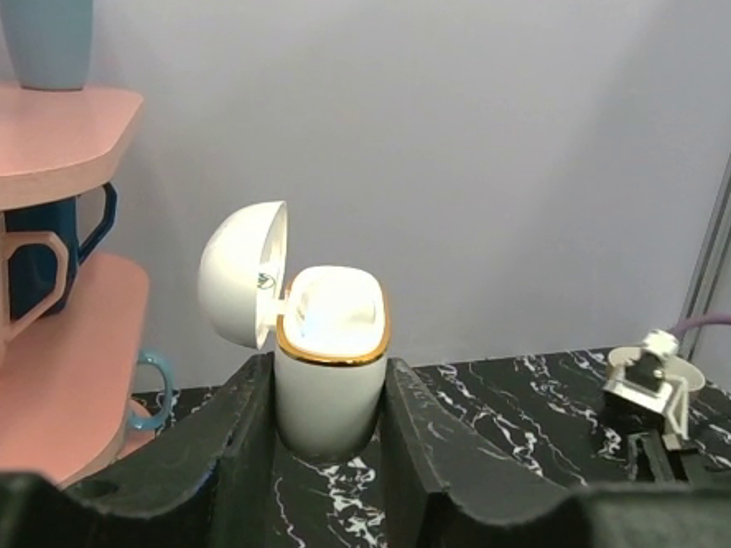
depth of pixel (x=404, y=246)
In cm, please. 82.1cm
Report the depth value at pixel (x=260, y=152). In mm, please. 707mm
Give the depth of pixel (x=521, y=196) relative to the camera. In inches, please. 33.7in
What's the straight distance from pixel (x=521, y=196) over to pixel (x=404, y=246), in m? 0.172m
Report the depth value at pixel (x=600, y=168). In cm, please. 88.5cm
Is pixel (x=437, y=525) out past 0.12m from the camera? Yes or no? No
